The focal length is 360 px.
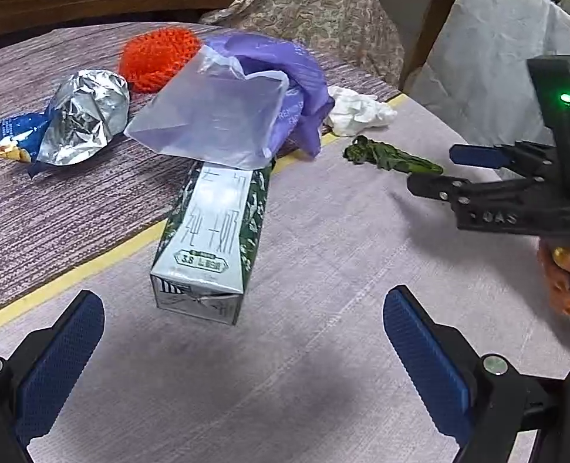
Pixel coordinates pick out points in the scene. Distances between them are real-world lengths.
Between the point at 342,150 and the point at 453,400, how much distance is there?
271 mm

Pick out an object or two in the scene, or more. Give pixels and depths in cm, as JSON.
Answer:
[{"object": "table", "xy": [302, 442], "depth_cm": 16.4}, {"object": "milk carton", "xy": [211, 233], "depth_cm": 17.3}]

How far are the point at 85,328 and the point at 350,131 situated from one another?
0.29 meters

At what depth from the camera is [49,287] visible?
0.586ft

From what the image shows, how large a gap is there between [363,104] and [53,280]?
11.19 inches

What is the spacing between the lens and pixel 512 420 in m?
0.06

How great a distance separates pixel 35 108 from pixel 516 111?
79.9 centimetres

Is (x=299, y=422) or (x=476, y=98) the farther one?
(x=476, y=98)

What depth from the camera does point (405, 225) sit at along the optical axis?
0.907 feet

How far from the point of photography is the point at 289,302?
0.21 metres

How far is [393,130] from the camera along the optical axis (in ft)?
1.18

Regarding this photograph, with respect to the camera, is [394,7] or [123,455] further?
[394,7]

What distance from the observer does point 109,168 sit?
24.6 cm

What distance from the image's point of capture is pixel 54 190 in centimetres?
22.1

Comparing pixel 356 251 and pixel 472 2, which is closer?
pixel 356 251

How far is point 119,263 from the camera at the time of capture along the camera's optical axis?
202 mm

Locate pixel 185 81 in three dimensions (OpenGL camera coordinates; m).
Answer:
(-0.050, 0.076, -0.168)

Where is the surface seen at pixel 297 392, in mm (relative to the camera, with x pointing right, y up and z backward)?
(9, -87, -181)
